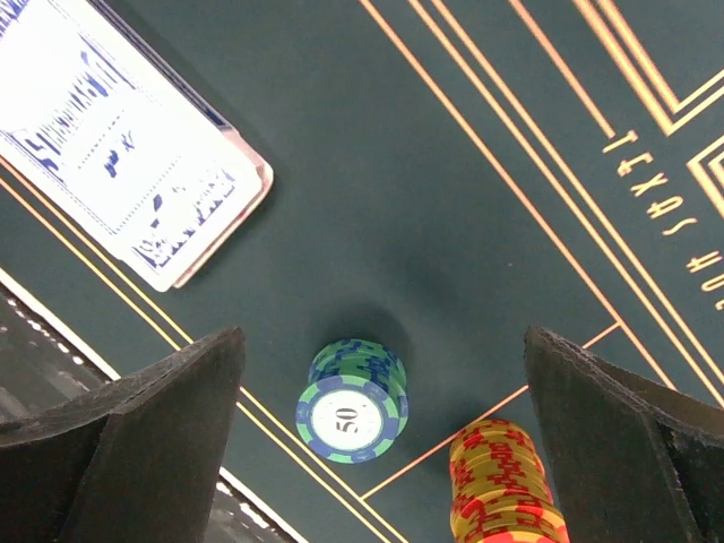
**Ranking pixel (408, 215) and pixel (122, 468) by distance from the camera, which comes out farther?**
Pixel (408, 215).

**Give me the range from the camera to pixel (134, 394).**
Around 9.4 cm.

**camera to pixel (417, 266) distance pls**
Around 20.4 cm.

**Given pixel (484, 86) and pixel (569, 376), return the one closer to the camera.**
Pixel (569, 376).

